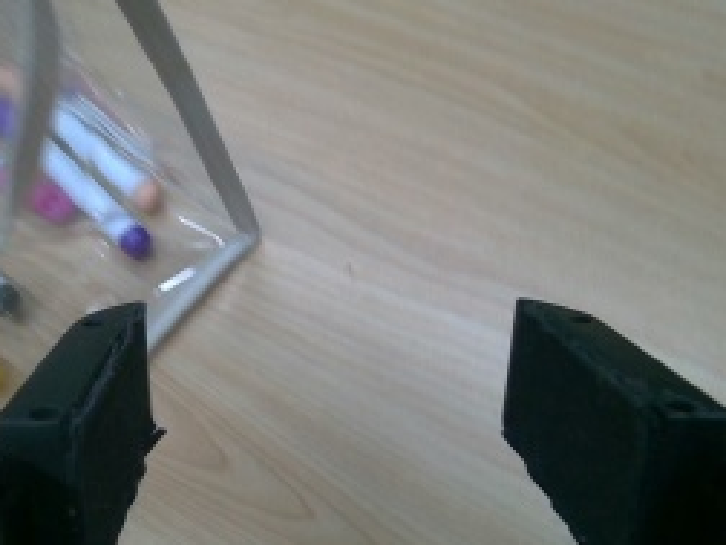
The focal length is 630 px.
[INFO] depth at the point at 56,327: 27 cm
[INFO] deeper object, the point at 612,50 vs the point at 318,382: the point at 612,50
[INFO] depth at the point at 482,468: 25 cm
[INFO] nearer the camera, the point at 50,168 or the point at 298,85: the point at 50,168
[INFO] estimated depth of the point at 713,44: 36 cm
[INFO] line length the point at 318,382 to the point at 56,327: 12 cm
